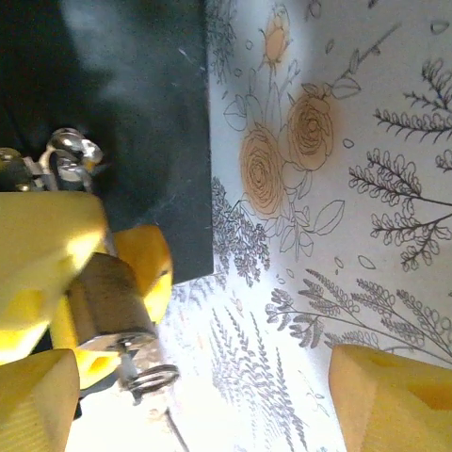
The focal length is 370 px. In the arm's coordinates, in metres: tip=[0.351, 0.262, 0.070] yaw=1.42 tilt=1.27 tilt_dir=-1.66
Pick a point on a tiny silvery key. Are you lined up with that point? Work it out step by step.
Tiny silvery key: at (148, 377)
Where the gripper would land, going straight down: (388, 315)
Error right in the image ≈ -0.006 m
Error up in the image ≈ -0.006 m
Image right, in the arm's axes = (cos(yaw), sin(yaw)) = (cos(1.42), sin(1.42)) = (0.150, 0.989)
Image up, in the arm's axes = (-sin(yaw), cos(yaw)) = (-0.989, 0.150)
Move = error right × image right + error up × image up = -0.006 × (0.150, 0.989) + (-0.006) × (-0.989, 0.150) = (0.005, -0.007) m
New position = tip + move = (0.351, 0.262) + (0.005, -0.007) = (0.356, 0.255) m
Length of the move = √(0.005² + (-0.007)²) = 0.009 m
Lined up (within 0.02 m)? 0.009 < 0.02, so yes
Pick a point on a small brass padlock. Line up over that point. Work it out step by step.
Small brass padlock: at (110, 306)
Where the gripper would land, going straight down: (388, 315)
Error right in the image ≈ -0.018 m
Error up in the image ≈ 0.011 m
Image right, in the arm's axes = (cos(yaw), sin(yaw)) = (cos(1.42), sin(1.42)) = (0.150, 0.989)
Image up, in the arm's axes = (-sin(yaw), cos(yaw)) = (-0.989, 0.150)
Move = error right × image right + error up × image up = -0.018 × (0.150, 0.989) + 0.011 × (-0.989, 0.150) = (-0.014, -0.016) m
New position = tip + move = (0.351, 0.262) + (-0.014, -0.016) = (0.337, 0.246) m
Length of the move = √((-0.014)² + (-0.016)²) = 0.021 m
Lined up to begin with (within 0.02 m)? 0.021 ≥ 0.02, so no
